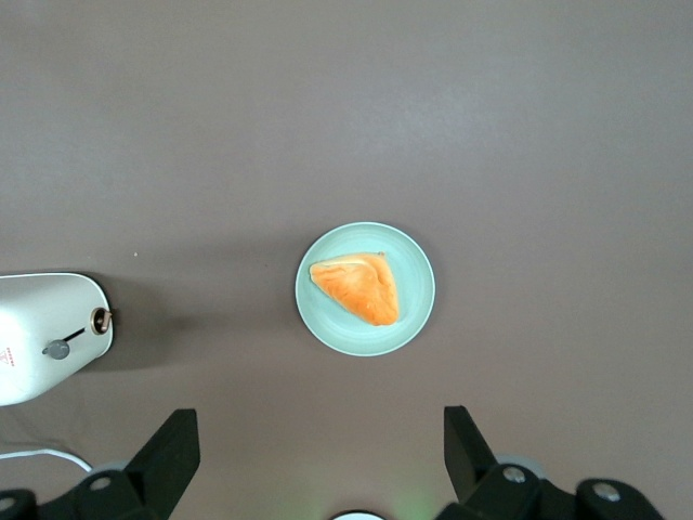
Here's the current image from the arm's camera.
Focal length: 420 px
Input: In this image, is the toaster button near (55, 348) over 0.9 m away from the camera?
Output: no
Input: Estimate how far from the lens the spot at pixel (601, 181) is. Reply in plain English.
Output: 0.591 m, roughly.
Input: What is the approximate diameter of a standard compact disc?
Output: A standard compact disc is approximately 12 centimetres in diameter.
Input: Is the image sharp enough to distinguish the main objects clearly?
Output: Yes, the image is sharp enough for the main objects to be distinguished clearly.
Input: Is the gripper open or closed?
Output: The gripper is open, as its two black fingers are far apart.
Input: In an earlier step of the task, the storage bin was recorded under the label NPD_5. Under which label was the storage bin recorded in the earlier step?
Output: The storage bin was recorded under the label NPD_5.
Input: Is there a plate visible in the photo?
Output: Yes, a plate is visible in the photo.
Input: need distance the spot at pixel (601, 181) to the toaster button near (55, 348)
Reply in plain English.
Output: My estimate is 0.745 m.
